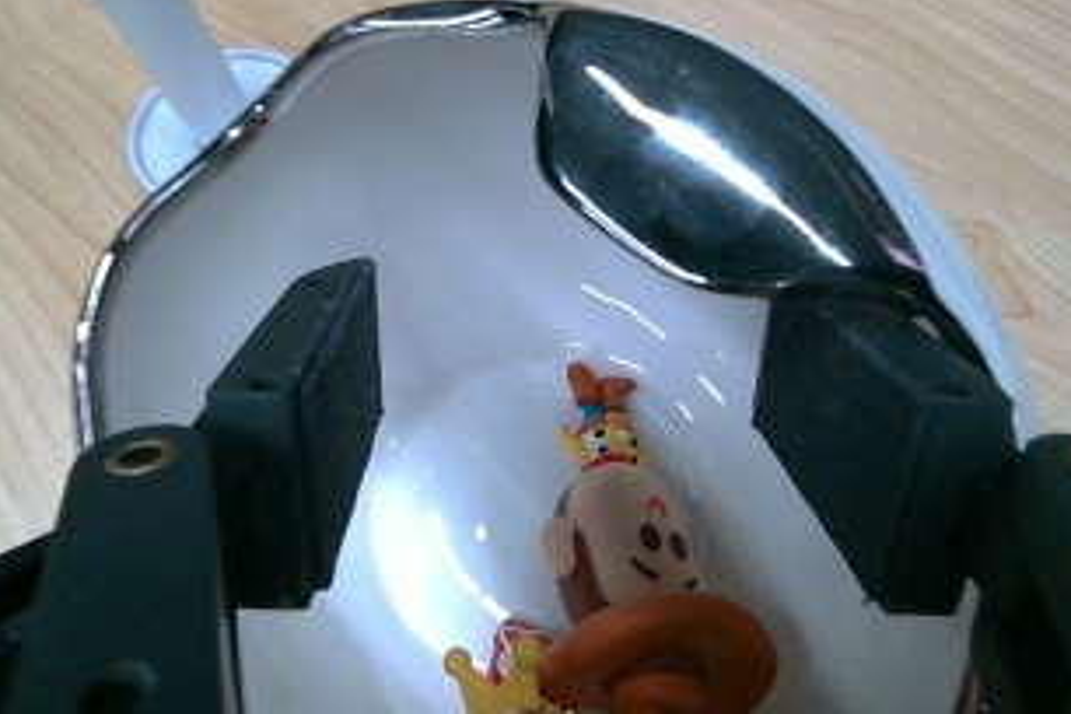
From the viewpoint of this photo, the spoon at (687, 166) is 0.079 m away.
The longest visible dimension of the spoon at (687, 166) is 0.041 m.
